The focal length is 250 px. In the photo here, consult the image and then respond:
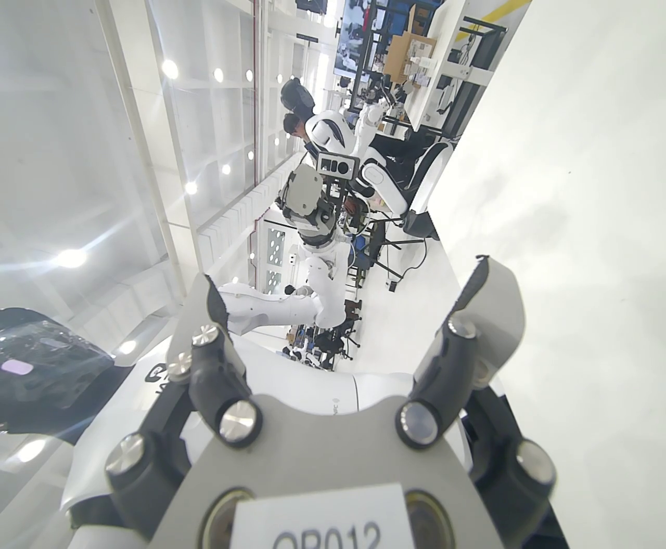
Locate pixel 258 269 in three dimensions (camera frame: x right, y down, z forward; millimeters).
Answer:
(-2023, 202, 6089)

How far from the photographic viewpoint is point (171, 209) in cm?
393.3

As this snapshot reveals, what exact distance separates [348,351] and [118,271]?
4189mm

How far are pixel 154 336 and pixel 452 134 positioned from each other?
18.254ft

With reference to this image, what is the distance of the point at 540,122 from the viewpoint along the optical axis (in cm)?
30.2

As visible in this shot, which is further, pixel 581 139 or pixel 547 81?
pixel 547 81

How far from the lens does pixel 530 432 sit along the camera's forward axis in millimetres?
212

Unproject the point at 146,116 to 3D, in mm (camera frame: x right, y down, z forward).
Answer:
(-2601, -1974, 3147)

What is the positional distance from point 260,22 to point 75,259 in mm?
5144

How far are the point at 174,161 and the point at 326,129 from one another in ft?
10.457

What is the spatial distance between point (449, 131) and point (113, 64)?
3691mm

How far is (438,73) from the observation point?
1185 millimetres

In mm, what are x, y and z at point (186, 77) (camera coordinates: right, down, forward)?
(-2327, -2836, 3561)

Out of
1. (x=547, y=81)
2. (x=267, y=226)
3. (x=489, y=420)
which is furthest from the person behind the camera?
(x=267, y=226)

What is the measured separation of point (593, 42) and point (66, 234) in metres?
4.547

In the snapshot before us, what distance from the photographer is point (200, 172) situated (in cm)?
435.7

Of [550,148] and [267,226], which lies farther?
[267,226]

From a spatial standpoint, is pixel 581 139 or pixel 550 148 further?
pixel 550 148

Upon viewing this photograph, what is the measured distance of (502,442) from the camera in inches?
2.79

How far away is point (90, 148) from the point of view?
2.771m

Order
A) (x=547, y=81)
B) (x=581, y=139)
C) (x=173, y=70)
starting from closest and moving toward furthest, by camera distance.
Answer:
(x=581, y=139) → (x=547, y=81) → (x=173, y=70)

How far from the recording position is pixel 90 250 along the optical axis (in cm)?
324.1

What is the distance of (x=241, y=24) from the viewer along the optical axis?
13.771 feet
